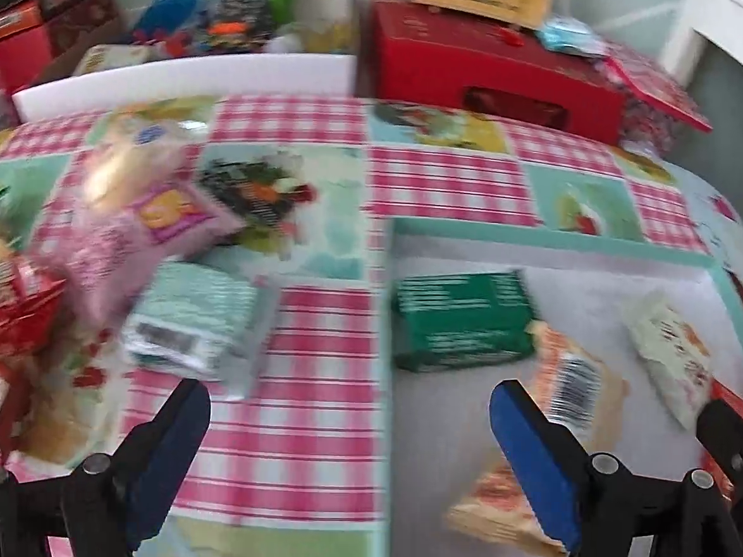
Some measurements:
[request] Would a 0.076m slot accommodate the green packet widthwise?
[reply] yes
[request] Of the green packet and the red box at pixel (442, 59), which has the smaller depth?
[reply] the green packet
